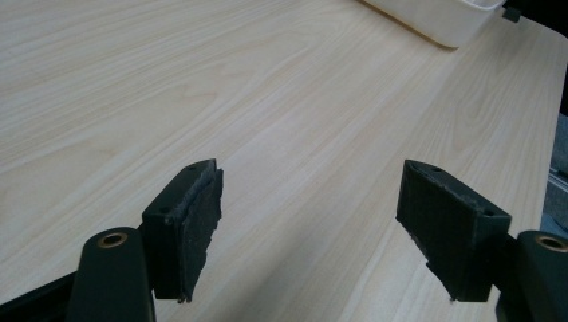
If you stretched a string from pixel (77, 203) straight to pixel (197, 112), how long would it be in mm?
91

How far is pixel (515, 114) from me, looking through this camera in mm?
274

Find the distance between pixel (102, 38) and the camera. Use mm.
232

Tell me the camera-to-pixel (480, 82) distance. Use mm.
295

